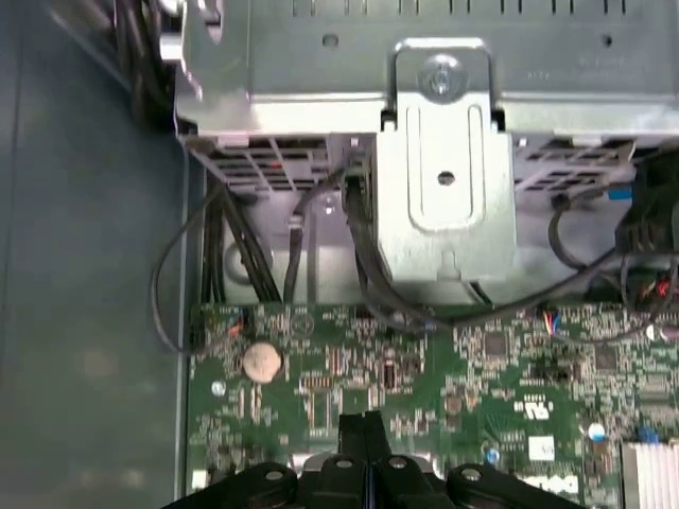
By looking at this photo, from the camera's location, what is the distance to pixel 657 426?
21.6 cm

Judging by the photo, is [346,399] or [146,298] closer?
[146,298]

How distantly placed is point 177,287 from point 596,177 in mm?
217

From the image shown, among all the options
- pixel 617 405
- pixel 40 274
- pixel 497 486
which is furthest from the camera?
pixel 617 405

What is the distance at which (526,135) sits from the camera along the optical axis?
15.3 centimetres

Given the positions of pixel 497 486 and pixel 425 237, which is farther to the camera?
pixel 425 237

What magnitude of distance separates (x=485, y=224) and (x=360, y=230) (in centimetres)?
4.4

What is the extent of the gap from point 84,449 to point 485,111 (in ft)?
0.586

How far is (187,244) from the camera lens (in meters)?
0.226

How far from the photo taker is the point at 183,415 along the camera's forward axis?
0.715 ft

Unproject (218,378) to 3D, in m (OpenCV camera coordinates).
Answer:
(-0.063, 0.063, 0.222)

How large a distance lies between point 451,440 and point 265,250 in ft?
0.472

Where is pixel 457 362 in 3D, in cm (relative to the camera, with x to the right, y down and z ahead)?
(6.3, 5.4, 22.1)

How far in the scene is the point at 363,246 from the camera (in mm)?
157

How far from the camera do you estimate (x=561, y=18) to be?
15.1cm

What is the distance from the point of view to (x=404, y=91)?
15.1 centimetres

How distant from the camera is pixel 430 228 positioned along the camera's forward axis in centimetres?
14.5

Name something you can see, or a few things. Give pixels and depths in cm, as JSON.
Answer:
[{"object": "green board", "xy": [477, 362], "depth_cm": 22.1}]
